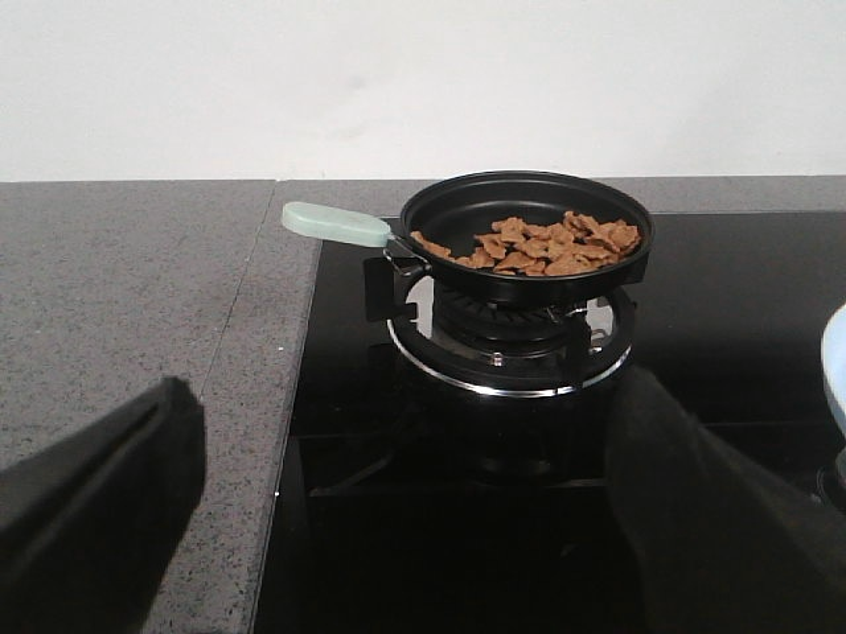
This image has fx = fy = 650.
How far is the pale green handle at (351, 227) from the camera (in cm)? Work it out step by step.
True size ≈ 6.5 cm
Opposite edges: (282, 214), (392, 236)
Apparent size = √((392 − 282)² + (236 − 214)²) = 112 px
Depth = focal length × true size / apparent size = 650 × 6.5 / 112 = 37.7 cm
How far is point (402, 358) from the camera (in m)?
0.440
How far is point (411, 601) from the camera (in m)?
0.296
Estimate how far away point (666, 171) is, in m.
0.718
